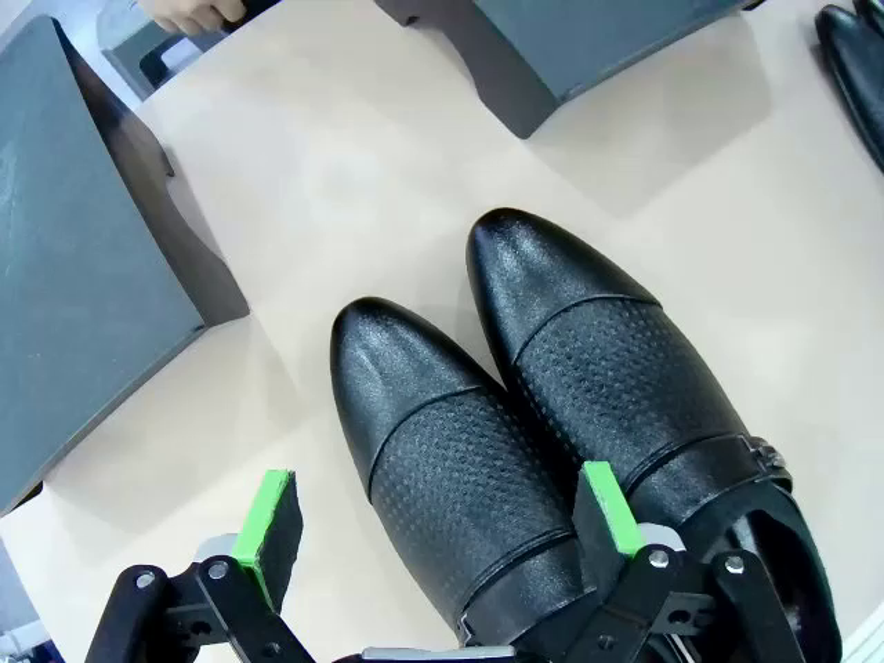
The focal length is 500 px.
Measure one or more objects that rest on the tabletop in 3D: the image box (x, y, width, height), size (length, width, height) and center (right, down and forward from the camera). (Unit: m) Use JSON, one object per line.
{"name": "black leather shoe", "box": [332, 298, 255, 347], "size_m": [0.145, 0.072, 0.091], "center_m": [-0.005, 0.049, 0.206]}

